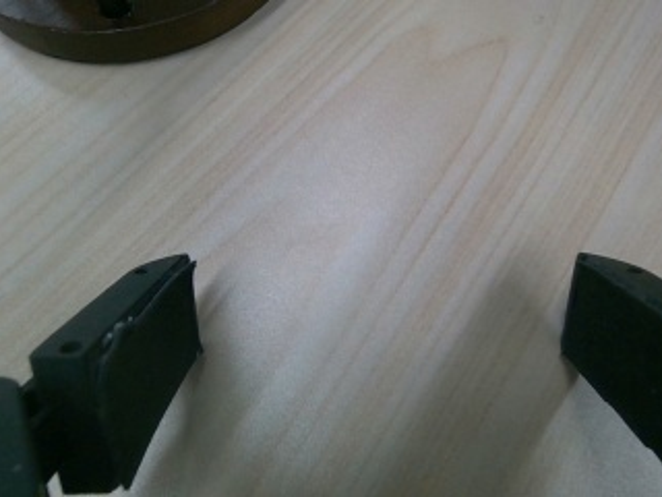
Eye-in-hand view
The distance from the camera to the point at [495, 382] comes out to 9 cm.
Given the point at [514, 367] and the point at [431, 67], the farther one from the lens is the point at [431, 67].
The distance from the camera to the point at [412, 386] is 9 cm.
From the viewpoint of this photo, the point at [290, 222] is 11 cm away.
